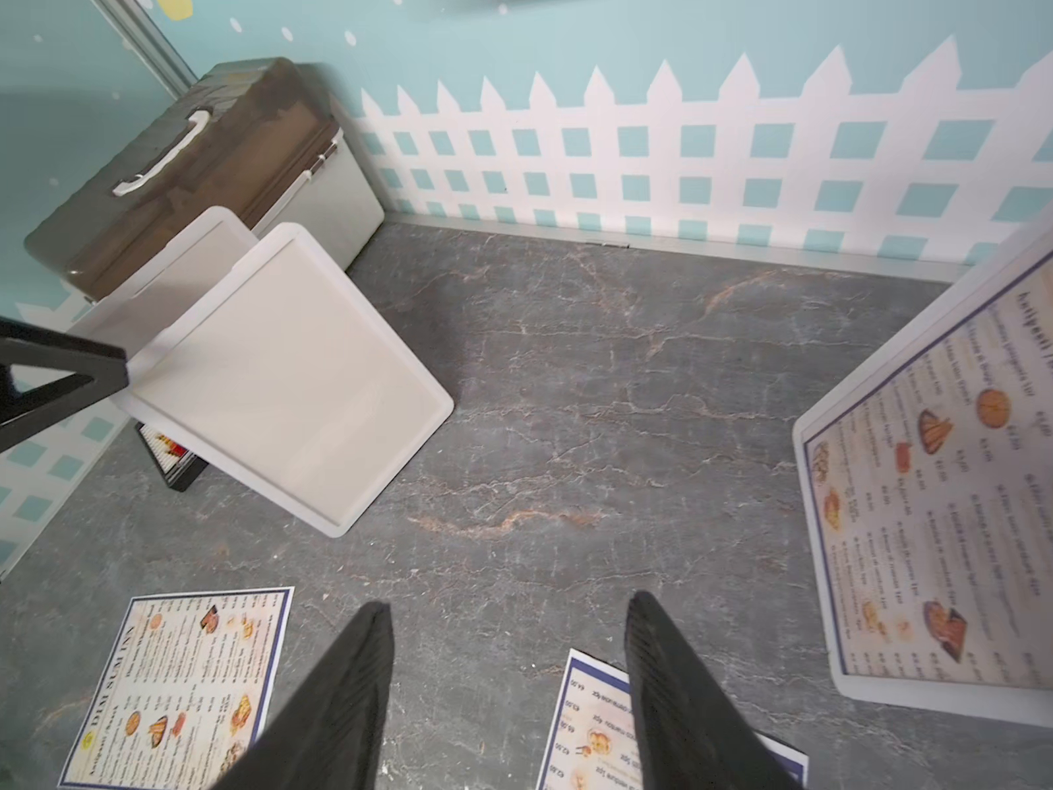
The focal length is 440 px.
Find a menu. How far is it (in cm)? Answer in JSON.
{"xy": [180, 699], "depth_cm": 40.1}
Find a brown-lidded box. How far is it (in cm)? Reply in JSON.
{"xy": [242, 133], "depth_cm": 48.7}
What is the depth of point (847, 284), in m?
0.399
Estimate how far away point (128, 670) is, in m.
0.431
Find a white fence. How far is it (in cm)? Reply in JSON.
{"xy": [827, 103], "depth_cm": 35.2}
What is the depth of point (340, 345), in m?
0.371
